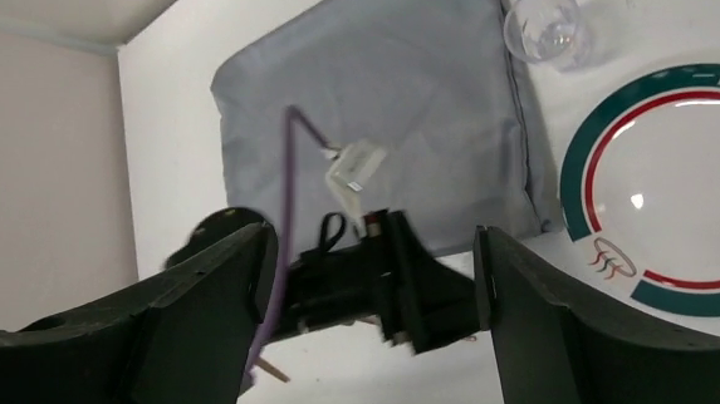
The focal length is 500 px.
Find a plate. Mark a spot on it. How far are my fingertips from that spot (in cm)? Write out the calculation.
Where the fingertips would meet: pixel (372, 236), depth ≈ 14.9 cm
Plate: pixel (672, 180), depth ≈ 40.4 cm
Ahead = object depth - fingertip depth = 40.4 - 14.9 = 25.5 cm
Right of the fingertips ≈ 23.8 cm
Down from the fingertips ≈ -1.4 cm
Straight-line distance = √(ahead² + right² + down²) = √(25.5² + 23.8² + (-1.4)²) = 34.9 cm
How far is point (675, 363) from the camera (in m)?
0.047
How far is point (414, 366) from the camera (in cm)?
53.8
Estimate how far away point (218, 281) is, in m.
0.109
